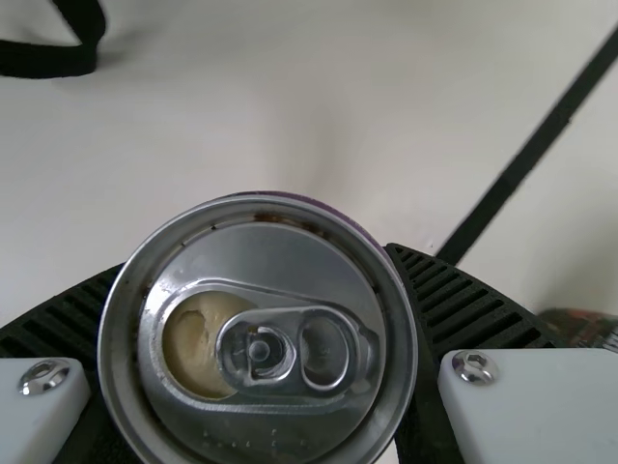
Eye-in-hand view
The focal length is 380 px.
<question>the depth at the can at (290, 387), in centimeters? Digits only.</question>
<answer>7.0</answer>
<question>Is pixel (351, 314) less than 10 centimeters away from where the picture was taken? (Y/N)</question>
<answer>Y.</answer>
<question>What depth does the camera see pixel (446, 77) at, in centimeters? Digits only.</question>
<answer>29.9</answer>
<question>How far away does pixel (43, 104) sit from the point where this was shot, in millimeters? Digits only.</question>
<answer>282</answer>
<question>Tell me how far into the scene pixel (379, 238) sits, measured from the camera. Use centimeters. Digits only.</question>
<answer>29.9</answer>
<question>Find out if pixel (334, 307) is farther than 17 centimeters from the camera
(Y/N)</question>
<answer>N.</answer>
